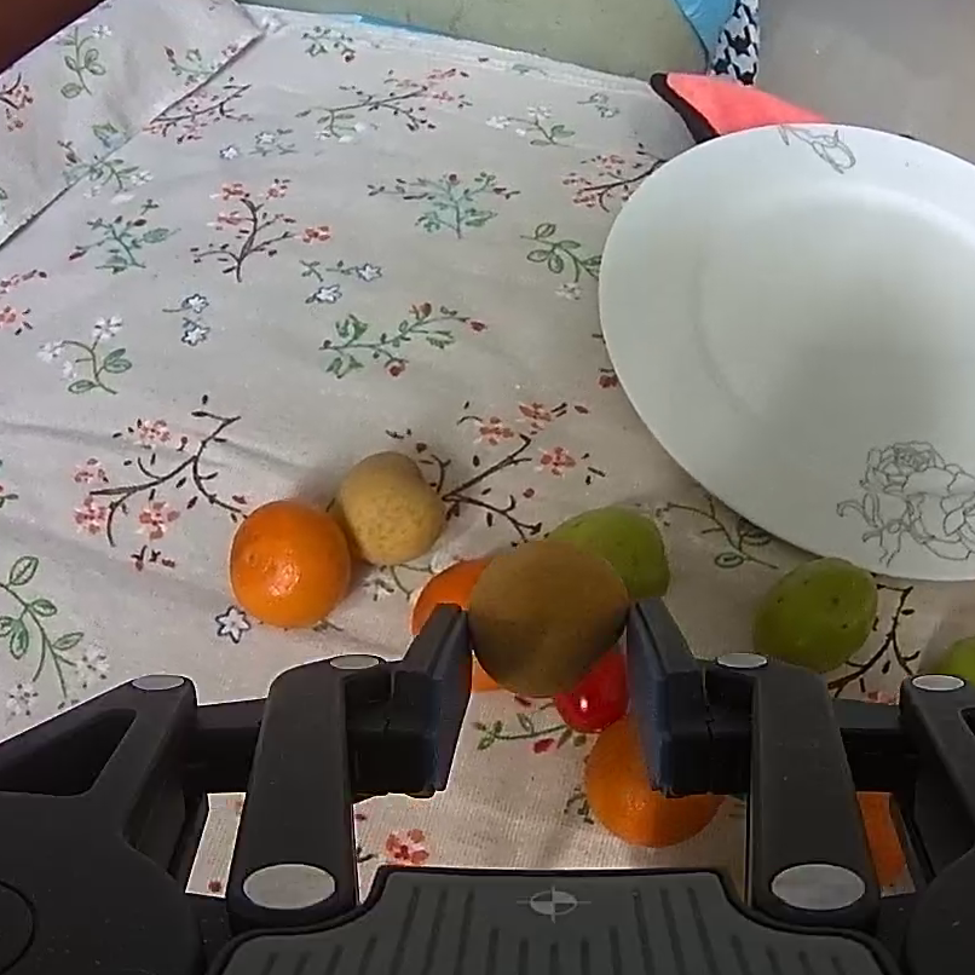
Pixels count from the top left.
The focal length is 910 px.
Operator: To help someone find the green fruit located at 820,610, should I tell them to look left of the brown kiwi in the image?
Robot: no
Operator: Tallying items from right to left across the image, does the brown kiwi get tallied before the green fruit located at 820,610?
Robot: no
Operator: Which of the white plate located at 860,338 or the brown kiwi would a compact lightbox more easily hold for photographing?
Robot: the brown kiwi
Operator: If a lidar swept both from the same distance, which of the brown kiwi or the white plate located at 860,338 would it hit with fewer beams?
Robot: the brown kiwi
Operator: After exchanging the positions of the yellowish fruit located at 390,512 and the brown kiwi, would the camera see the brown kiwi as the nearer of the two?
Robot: no
